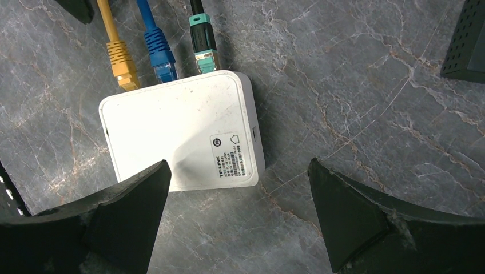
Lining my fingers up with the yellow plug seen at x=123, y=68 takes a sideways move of 7.5cm left.
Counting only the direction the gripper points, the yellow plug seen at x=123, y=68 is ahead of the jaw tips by 5.6cm.
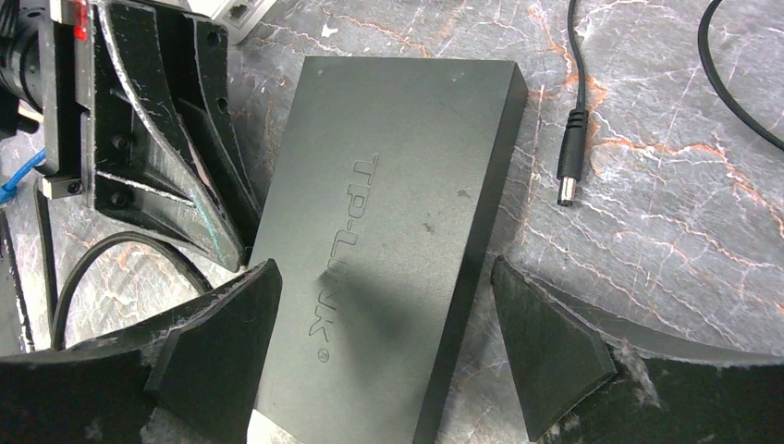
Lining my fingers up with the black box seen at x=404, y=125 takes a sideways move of 0.7cm right.
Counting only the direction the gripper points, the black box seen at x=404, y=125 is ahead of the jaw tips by 4.8cm.
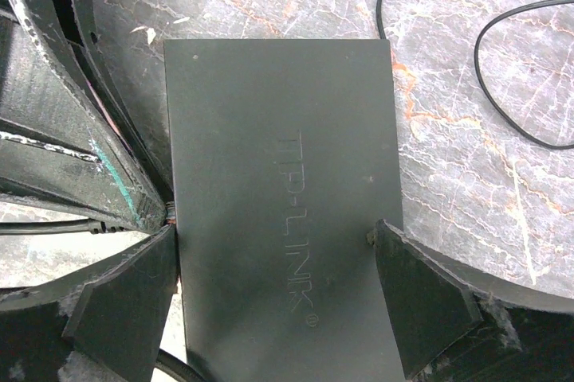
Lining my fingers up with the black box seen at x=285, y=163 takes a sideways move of 0.4cm right.
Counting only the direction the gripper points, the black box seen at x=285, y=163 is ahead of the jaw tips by 2.2cm.
